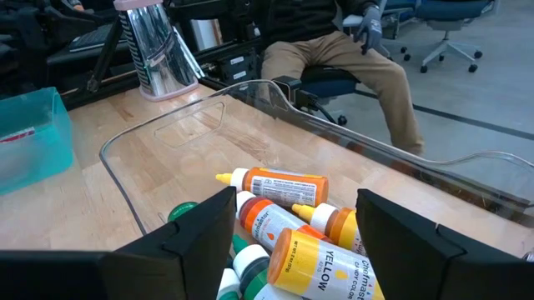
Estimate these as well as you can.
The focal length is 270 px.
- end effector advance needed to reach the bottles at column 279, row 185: 14.5 centimetres.
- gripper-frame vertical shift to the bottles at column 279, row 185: Down 6.7 centimetres.
